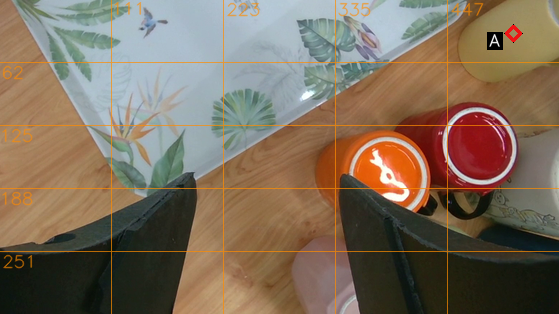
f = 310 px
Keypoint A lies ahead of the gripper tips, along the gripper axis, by 19 centimeters.
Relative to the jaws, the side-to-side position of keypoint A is 24 centimeters right.
